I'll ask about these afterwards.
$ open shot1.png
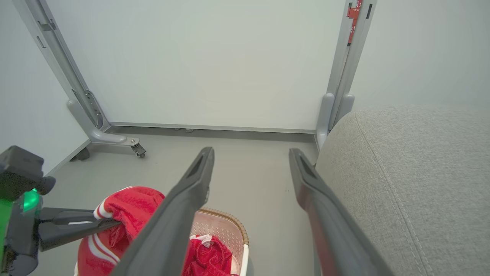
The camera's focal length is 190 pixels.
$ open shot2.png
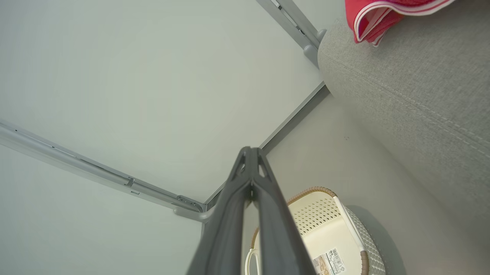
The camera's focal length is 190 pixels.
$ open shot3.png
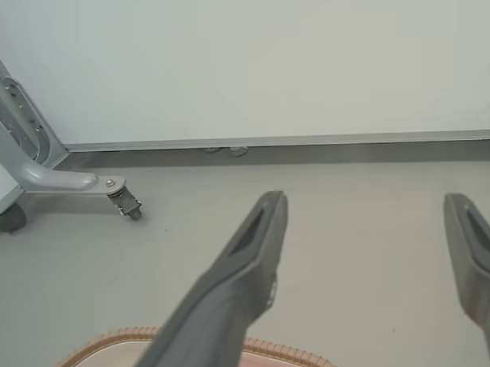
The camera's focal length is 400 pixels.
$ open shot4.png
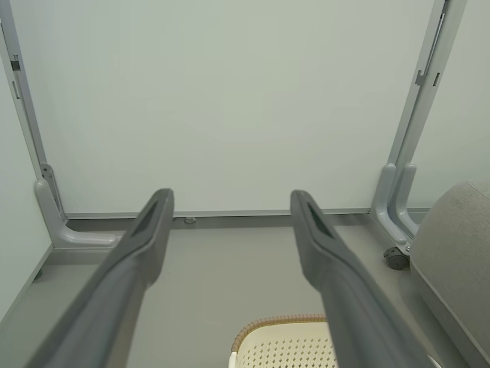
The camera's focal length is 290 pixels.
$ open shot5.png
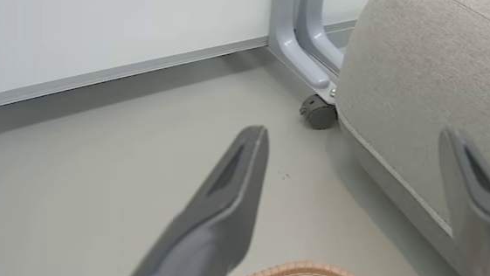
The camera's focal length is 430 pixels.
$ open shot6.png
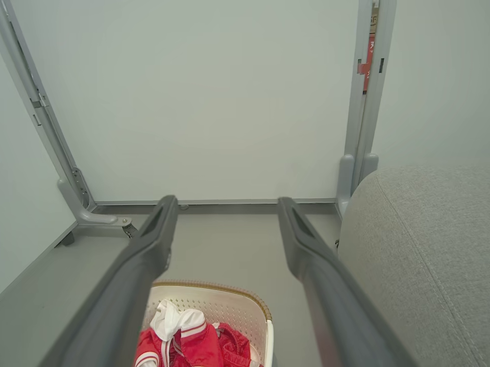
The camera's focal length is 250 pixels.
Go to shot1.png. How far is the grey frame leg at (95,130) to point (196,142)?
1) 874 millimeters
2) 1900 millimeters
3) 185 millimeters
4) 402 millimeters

4) 402 millimeters

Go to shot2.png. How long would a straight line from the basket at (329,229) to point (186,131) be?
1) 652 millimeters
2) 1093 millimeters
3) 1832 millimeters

1) 652 millimeters

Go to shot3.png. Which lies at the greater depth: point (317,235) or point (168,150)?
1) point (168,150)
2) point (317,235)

1) point (168,150)

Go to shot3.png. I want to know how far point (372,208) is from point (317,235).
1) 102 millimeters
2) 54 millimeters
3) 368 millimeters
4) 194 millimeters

1) 102 millimeters

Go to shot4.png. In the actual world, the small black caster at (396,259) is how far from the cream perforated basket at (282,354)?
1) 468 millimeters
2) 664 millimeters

1) 468 millimeters

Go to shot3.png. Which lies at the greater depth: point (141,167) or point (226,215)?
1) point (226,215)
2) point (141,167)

2) point (141,167)

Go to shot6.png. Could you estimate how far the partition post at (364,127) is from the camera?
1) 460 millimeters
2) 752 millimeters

2) 752 millimeters

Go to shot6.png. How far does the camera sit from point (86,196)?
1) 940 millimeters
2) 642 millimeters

1) 940 millimeters

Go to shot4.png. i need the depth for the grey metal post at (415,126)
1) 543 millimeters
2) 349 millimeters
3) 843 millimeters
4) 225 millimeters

3) 843 millimeters

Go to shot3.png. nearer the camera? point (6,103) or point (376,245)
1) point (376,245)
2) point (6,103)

1) point (376,245)

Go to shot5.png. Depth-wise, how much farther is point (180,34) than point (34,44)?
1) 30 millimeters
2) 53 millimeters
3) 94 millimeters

3) 94 millimeters

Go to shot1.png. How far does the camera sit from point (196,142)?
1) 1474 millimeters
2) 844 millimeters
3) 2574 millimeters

2) 844 millimeters

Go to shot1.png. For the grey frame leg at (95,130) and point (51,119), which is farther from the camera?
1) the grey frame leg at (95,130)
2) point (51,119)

1) the grey frame leg at (95,130)

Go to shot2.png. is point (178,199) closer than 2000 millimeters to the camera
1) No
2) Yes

2) Yes

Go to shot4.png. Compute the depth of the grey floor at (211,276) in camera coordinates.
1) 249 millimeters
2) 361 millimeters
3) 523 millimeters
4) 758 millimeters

4) 758 millimeters

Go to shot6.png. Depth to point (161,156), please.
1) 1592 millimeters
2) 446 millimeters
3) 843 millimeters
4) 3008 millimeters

3) 843 millimeters

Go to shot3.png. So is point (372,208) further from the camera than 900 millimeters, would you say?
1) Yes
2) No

2) No

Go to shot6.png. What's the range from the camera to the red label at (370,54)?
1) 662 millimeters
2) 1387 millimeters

1) 662 millimeters

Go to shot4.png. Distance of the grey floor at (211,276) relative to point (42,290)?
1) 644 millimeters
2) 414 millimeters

2) 414 millimeters

